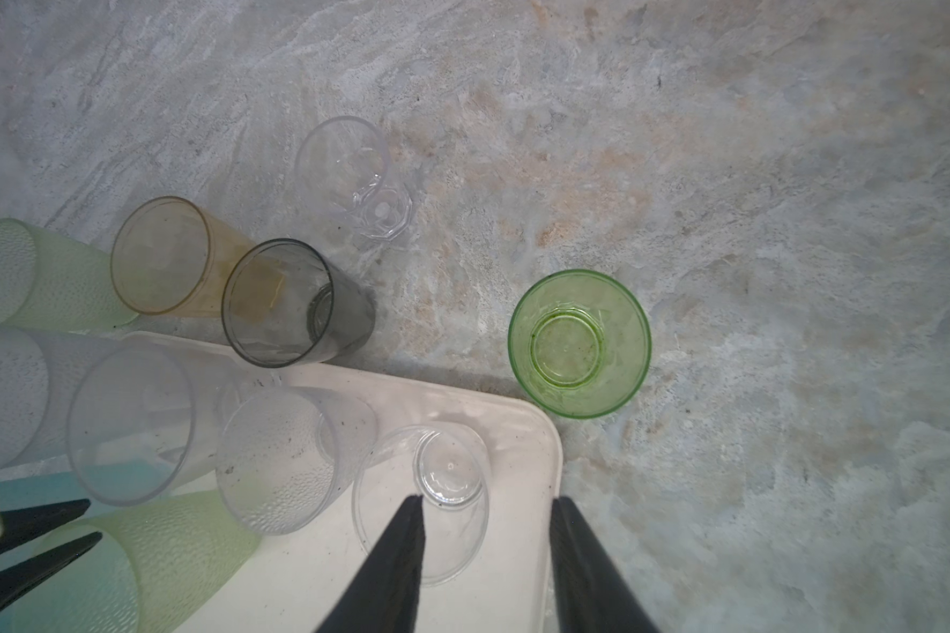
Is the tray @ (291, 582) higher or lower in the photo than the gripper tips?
Lower.
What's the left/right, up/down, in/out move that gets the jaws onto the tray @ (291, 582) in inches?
Left by 5.6 in, down by 8.0 in, forward by 3.7 in.
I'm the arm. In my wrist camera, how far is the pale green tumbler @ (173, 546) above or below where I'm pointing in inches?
Down by 4.5 in.
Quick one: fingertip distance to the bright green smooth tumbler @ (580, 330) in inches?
7.4 in.
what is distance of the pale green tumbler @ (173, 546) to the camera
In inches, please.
8.0 in.
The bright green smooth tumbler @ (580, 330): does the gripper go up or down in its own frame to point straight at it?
Down.
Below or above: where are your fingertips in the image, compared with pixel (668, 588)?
Above.
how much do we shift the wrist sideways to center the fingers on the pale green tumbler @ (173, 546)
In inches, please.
Left by 6.9 in.
